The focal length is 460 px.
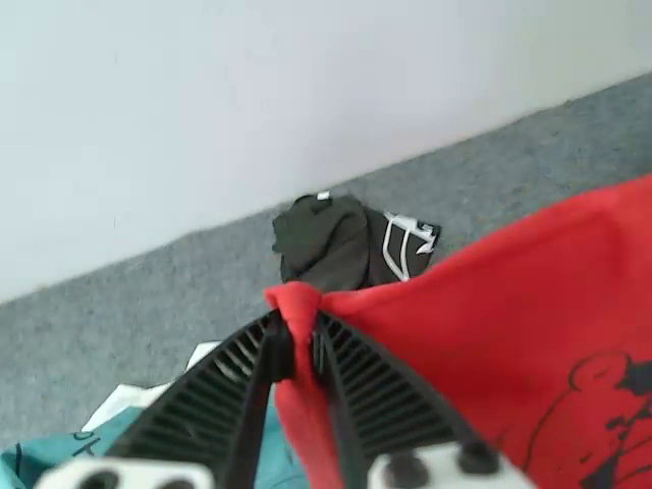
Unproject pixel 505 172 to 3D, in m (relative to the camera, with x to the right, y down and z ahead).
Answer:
(0.195, -0.079, 0.497)

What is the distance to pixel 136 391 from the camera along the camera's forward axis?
1.335 ft

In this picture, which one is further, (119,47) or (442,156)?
(442,156)

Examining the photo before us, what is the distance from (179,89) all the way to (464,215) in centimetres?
30.0

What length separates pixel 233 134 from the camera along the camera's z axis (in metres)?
0.46

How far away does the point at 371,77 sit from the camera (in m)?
0.45

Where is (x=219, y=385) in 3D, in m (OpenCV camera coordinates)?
(-0.022, 0.030, 0.098)

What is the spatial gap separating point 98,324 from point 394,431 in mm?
476

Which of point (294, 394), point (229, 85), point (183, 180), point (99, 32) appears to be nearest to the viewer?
point (294, 394)

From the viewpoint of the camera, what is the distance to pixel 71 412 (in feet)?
1.41

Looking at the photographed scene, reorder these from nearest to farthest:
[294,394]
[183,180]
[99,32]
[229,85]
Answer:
[294,394], [99,32], [229,85], [183,180]

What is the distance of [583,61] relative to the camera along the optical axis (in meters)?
0.49

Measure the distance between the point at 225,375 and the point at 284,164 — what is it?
0.42m

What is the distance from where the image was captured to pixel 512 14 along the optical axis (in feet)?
1.42

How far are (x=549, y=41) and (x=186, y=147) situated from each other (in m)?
0.38

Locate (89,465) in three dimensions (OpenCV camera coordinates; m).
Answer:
(-0.037, 0.034, 0.072)

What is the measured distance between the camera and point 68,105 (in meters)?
0.39

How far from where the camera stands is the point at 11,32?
338 millimetres

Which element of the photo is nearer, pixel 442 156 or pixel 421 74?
pixel 421 74

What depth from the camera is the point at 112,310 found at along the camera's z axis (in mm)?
494

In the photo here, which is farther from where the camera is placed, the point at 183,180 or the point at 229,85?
the point at 183,180

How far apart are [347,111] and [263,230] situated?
16.0 centimetres

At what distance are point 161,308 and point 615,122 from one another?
1.745ft
